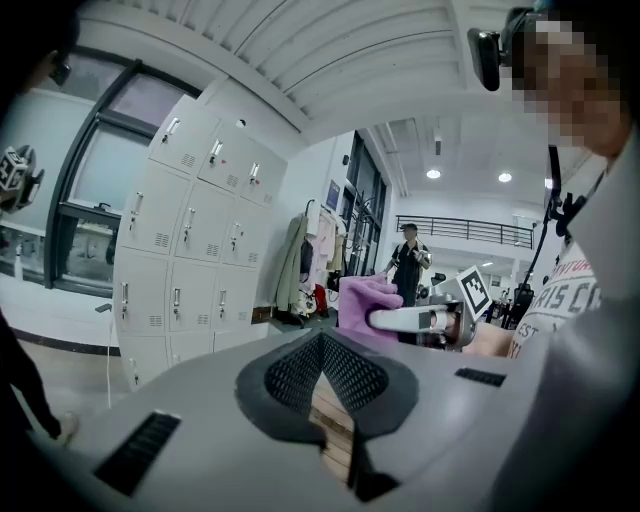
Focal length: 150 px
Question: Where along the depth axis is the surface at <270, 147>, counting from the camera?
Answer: around 1447 mm

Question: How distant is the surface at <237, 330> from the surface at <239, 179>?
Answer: around 1088 mm

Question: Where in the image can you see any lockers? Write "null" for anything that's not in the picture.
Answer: <190, 239>

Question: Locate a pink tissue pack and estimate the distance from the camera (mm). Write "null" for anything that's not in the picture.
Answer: null

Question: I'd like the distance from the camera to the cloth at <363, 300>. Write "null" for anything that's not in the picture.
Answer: around 161 mm

